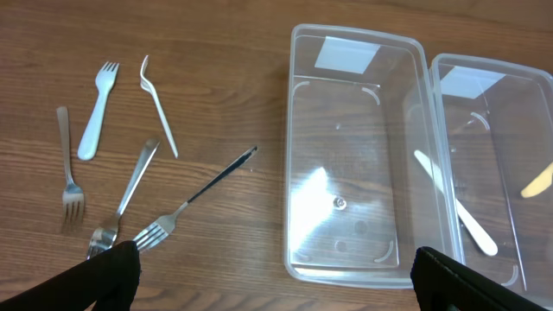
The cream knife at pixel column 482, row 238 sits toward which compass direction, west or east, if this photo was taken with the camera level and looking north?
east
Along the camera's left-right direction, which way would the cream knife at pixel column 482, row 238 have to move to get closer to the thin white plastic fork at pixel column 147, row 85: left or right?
left
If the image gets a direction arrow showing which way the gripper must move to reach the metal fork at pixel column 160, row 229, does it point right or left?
left
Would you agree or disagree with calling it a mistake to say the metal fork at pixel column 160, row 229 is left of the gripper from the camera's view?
disagree
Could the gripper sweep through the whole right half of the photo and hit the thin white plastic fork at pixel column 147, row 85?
no
